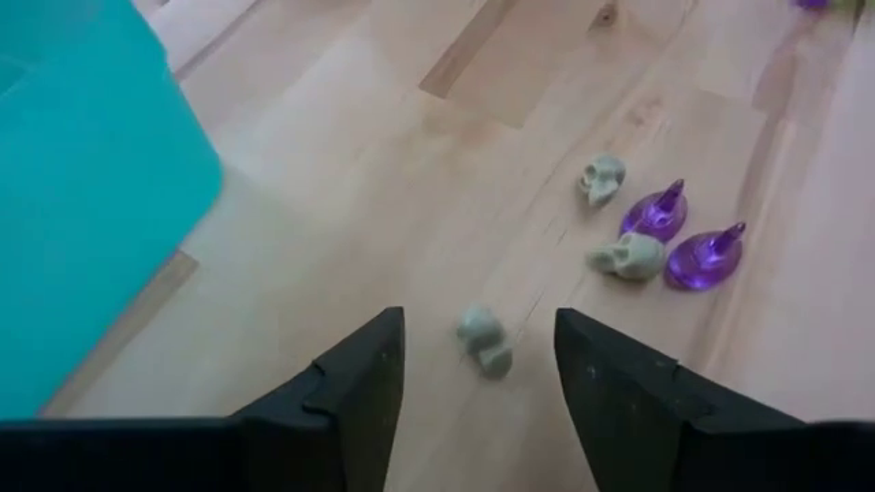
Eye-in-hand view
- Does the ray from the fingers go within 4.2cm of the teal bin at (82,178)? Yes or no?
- No.
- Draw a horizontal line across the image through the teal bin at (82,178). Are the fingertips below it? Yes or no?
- Yes.
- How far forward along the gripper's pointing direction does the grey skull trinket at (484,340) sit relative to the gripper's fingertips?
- About 11mm.
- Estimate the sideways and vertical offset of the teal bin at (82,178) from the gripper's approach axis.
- 97mm to the left, 36mm up.
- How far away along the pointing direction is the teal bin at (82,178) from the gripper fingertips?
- About 8mm.
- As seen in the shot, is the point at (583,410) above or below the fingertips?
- Below.
